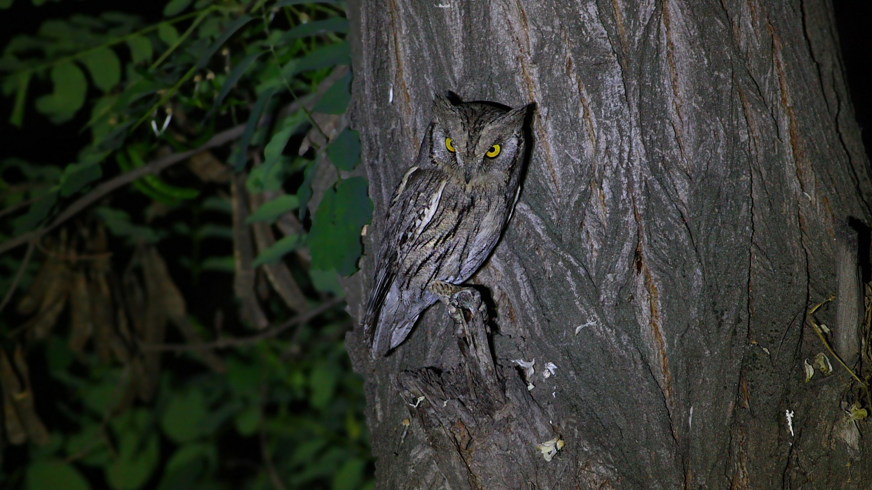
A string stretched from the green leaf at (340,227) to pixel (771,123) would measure 11.3 in.
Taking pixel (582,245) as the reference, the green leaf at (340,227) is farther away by 2.5 in.
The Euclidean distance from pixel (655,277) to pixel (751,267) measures 2.5 in.
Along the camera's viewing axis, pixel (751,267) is 15.7 in out.
